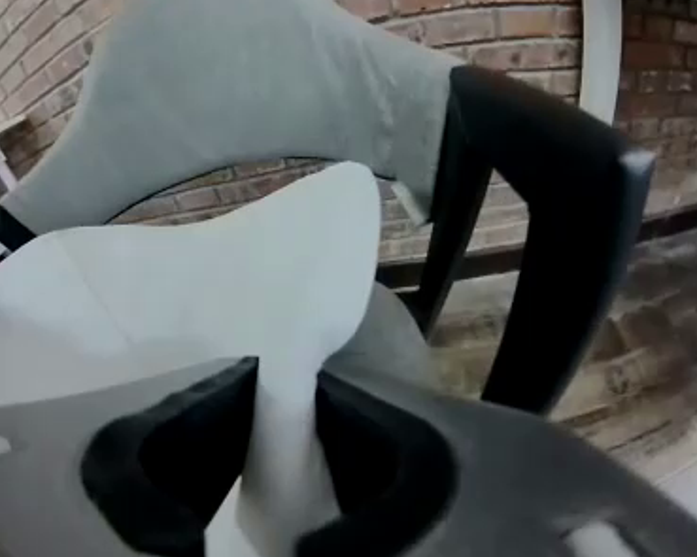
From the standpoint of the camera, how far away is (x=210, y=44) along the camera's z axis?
0.731ft

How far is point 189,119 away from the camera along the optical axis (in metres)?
0.279

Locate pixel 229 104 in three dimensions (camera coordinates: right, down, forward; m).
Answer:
(-0.132, -0.202, 0.272)

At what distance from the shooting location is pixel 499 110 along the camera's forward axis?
4.32 inches

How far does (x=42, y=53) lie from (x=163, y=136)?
49.7 centimetres

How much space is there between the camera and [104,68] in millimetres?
208

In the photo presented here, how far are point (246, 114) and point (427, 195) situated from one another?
8.91 inches

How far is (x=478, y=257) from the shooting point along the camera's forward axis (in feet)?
2.497

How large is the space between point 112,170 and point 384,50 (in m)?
0.359

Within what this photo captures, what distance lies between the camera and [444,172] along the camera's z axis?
0.178 metres

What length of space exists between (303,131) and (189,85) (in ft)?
0.513

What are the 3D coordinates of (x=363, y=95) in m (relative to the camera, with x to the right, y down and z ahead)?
(0.019, -0.145, 0.205)

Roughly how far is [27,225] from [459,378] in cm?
87.4

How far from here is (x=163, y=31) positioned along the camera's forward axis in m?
0.204

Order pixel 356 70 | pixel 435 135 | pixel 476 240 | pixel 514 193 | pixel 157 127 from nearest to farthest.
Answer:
pixel 435 135 → pixel 356 70 → pixel 157 127 → pixel 514 193 → pixel 476 240

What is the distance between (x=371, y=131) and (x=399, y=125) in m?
0.039

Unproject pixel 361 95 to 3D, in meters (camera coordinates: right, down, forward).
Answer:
(0.018, -0.147, 0.207)

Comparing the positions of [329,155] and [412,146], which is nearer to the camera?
[412,146]

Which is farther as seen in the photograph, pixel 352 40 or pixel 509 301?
pixel 509 301

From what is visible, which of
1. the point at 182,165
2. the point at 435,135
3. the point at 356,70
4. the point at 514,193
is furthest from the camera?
the point at 514,193

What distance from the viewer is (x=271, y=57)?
22.9 centimetres

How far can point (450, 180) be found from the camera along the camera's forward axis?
0.580ft
